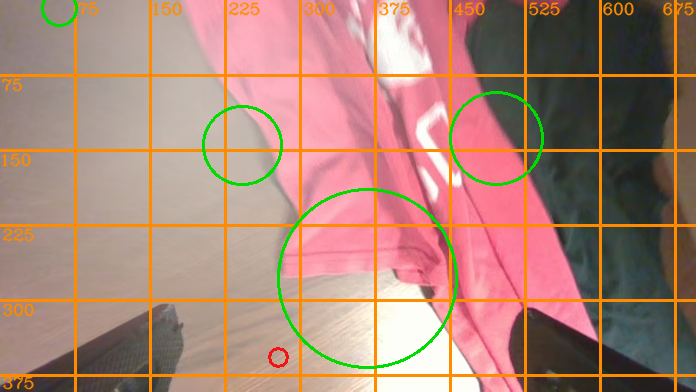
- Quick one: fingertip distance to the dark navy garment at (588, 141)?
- Something like 0.309 m.
